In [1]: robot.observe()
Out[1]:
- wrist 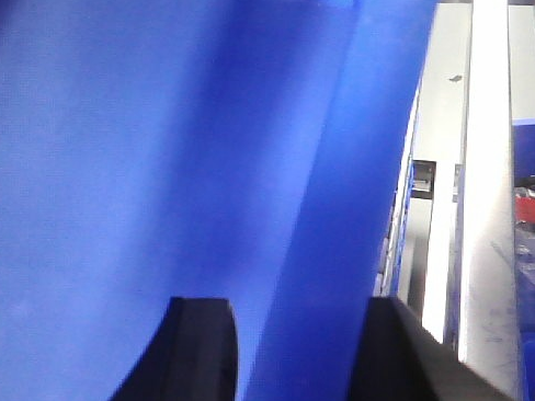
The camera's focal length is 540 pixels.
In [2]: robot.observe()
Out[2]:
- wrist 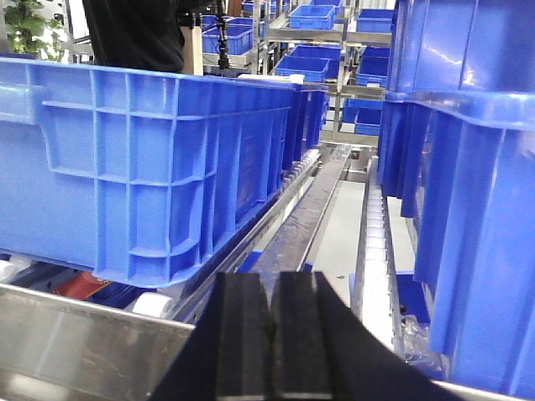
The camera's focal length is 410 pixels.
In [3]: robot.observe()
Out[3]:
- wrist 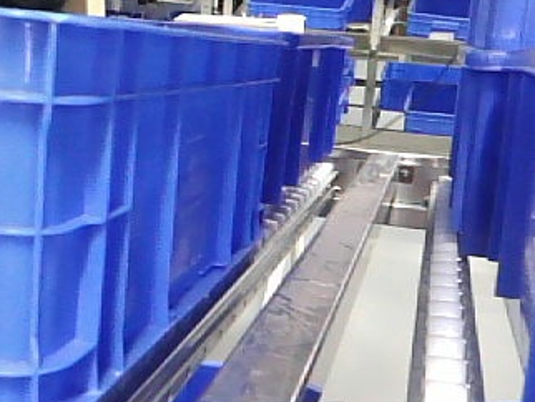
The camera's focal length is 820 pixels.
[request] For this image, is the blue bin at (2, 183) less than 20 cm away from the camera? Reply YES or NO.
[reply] NO
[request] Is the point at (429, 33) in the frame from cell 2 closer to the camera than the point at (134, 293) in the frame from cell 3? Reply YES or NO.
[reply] NO
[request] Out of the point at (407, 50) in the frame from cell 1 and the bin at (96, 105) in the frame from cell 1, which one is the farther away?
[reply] bin at (96, 105) in the frame from cell 1
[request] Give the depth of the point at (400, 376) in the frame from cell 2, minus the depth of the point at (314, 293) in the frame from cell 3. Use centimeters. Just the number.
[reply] -40.6
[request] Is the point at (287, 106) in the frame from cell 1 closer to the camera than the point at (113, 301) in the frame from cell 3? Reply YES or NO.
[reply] YES
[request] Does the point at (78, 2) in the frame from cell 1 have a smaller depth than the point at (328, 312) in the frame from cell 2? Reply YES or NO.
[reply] NO
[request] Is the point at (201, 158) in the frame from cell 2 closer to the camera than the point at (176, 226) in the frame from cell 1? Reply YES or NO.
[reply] NO
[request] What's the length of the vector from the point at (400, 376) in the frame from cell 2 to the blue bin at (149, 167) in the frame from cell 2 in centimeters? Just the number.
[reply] 26.1
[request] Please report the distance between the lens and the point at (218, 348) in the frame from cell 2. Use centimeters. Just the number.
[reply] 8.1
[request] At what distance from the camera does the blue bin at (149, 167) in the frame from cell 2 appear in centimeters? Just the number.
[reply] 30.1
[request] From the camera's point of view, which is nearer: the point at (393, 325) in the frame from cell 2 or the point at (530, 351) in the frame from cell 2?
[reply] point at (530, 351) in the frame from cell 2
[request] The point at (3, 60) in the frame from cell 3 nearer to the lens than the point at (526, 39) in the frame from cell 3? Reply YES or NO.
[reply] YES
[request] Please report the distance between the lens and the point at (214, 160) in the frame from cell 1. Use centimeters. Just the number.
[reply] 28.0
